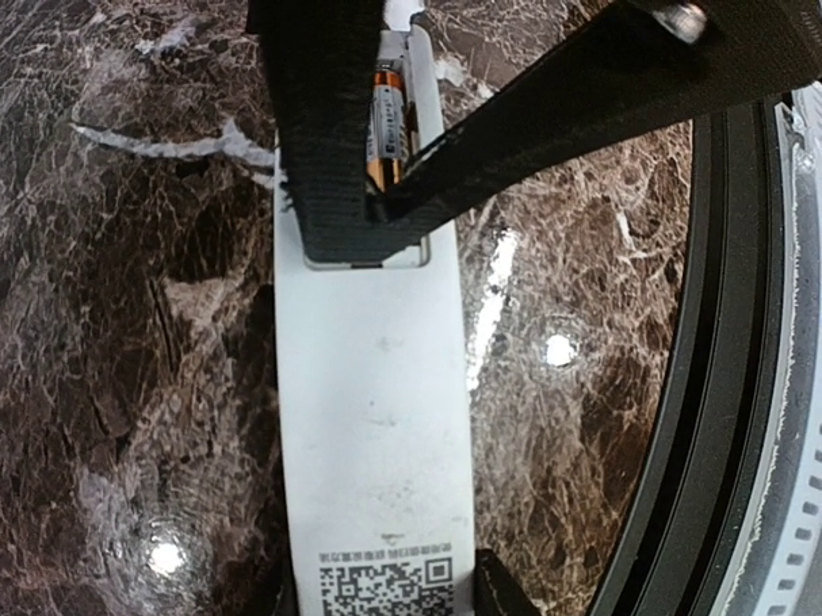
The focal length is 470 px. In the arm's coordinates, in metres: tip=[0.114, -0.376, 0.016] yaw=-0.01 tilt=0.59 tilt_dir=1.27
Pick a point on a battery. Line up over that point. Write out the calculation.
Battery: pixel (386, 134)
Going straight down, the gripper lands at: (382, 563)
Gap right in the image ≈ -0.001 m
Gap up in the image ≈ 0.091 m
Image right, in the arm's axes = (cos(yaw), sin(yaw)) = (cos(-0.01), sin(-0.01)) = (1.000, -0.010)
Image up, in the arm's axes = (-sin(yaw), cos(yaw)) = (0.010, 1.000)
Move = gap right × image right + gap up × image up = -0.001 × (1.000, -0.010) + 0.091 × (0.010, 1.000) = (0.000, 0.091) m
New position = tip + move = (0.114, -0.376) + (0.000, 0.091) = (0.114, -0.285) m
Distance to move = √(0.000² + 0.091²) = 0.091 m
Lined up to begin with (within 0.02 m)? 0.091 ≥ 0.02, so no
